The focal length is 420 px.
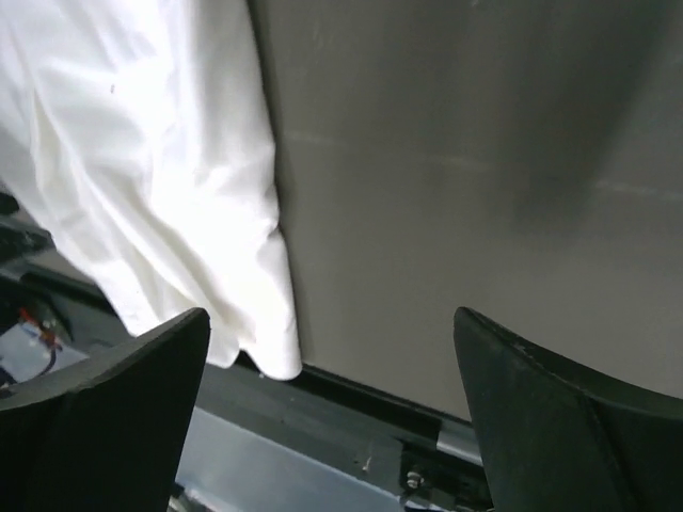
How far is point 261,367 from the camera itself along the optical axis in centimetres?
31.1

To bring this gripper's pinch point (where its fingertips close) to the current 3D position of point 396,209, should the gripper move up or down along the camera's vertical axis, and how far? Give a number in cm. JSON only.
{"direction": "up", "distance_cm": 4.3}

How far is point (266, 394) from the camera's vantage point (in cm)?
37.2

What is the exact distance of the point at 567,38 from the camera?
0.124 metres

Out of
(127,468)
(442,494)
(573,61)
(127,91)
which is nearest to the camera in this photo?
(127,468)

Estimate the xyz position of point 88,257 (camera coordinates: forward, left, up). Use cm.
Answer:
(27.1, 16.6, 0.1)

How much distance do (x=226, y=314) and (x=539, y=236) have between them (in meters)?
0.207

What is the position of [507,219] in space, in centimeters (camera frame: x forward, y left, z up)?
(16.9, -6.7, 1.6)

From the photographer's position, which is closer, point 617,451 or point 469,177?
point 617,451

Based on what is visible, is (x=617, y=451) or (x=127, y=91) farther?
(x=127, y=91)

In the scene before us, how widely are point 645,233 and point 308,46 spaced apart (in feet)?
0.466

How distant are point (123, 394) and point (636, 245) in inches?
6.73

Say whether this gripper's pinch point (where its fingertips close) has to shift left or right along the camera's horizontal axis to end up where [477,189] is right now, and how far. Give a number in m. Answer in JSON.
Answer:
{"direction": "right", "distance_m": 0.058}

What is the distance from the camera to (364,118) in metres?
0.169

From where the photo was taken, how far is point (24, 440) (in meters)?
0.061

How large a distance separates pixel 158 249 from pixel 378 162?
0.153m

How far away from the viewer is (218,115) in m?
0.178

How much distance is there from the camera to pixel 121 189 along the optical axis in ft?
0.795

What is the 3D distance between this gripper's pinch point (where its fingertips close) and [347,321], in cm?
11.1

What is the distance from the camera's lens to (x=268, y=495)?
560 mm

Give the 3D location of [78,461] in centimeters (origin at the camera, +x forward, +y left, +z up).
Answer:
(7.4, 4.7, -3.6)

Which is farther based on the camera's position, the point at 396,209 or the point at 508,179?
the point at 396,209

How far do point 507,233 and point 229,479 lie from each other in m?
0.583

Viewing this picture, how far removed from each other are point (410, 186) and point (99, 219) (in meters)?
0.195

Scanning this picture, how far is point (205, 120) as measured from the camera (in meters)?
0.177

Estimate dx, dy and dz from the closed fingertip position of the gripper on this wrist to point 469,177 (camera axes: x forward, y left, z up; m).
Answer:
(0.016, -0.054, 0.053)

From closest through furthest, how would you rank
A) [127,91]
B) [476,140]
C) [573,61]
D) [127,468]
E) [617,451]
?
[617,451]
[127,468]
[573,61]
[476,140]
[127,91]
